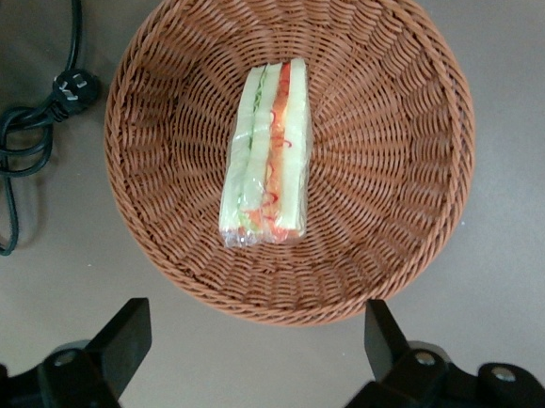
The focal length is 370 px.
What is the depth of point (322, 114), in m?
0.313
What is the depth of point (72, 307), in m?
0.407
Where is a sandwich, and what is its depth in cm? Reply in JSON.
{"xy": [268, 167], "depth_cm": 23.6}
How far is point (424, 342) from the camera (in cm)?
35.5
